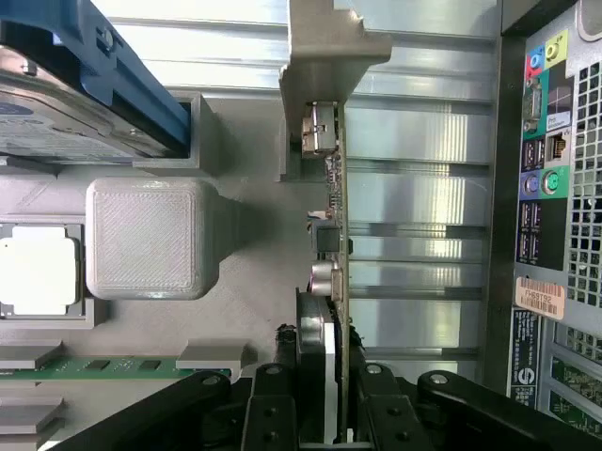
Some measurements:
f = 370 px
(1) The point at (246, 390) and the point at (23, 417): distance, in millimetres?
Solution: 183 millimeters.
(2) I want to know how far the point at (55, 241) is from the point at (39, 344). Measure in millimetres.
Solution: 65 millimeters.
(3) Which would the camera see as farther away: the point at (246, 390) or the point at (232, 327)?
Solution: The point at (232, 327).
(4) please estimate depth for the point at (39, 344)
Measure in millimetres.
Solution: 216 millimeters.
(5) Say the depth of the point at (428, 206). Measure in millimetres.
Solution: 231 millimeters.
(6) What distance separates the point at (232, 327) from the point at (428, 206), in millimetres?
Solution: 142 millimeters.
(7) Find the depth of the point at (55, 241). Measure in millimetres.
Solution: 203 millimeters.
